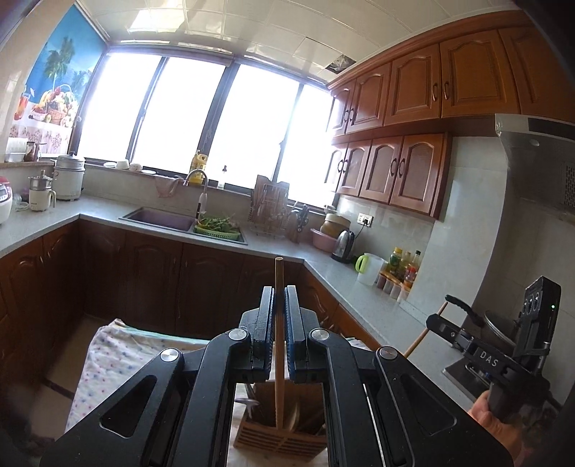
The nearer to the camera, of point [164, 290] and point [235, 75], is point [164, 290].
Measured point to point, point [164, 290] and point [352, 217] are 1.6 metres apart.
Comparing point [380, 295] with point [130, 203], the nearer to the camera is point [380, 295].
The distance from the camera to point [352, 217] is 1.9 metres.
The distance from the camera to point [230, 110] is 1.7 metres.
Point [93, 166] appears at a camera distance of 1.3 metres.
